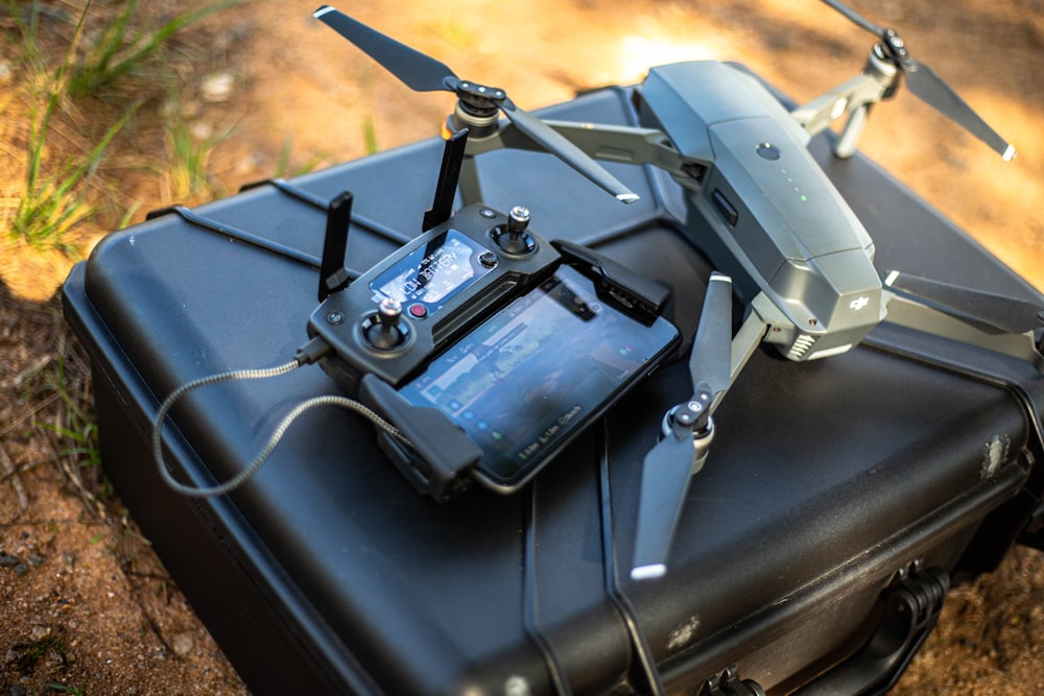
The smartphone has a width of 0.09 m.
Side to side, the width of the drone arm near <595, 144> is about 0.02 m.
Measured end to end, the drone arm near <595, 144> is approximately 0.15 m.
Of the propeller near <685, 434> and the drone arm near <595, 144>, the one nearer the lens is the propeller.
